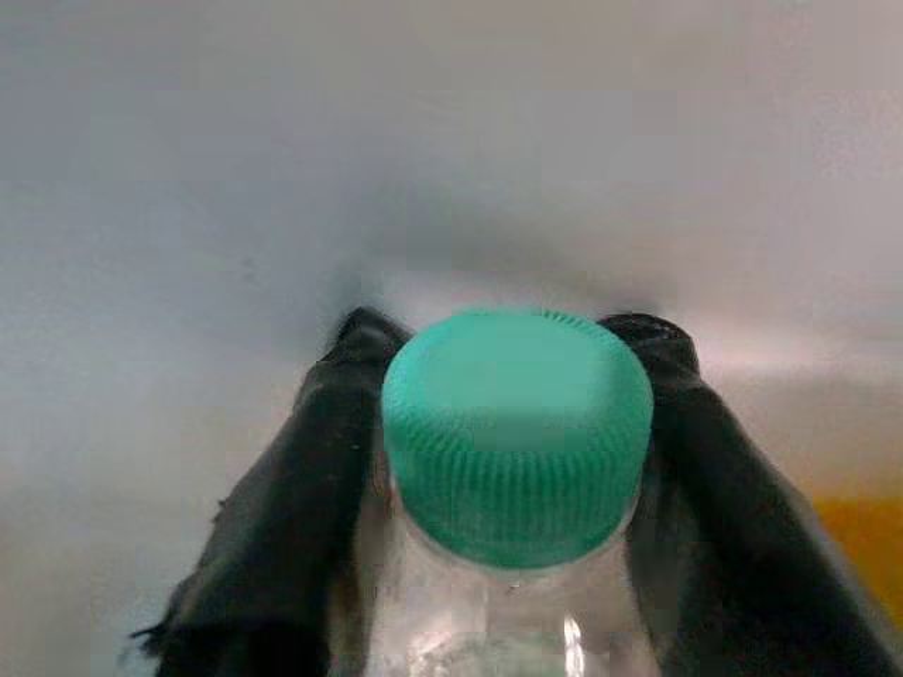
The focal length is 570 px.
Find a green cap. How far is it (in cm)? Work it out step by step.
Location: (514, 425)
Opposite edges: (384, 440), (648, 440)
Size in the image = 648 − 384 = 264 px
Real size ≈ 3.1 cm
Depth = focal length × real size ÷ size in the image = 570 × 3.1 ÷ 264 = 6.7 cm
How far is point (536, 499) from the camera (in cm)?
6.3
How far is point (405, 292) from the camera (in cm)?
9.4
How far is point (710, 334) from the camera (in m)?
0.098
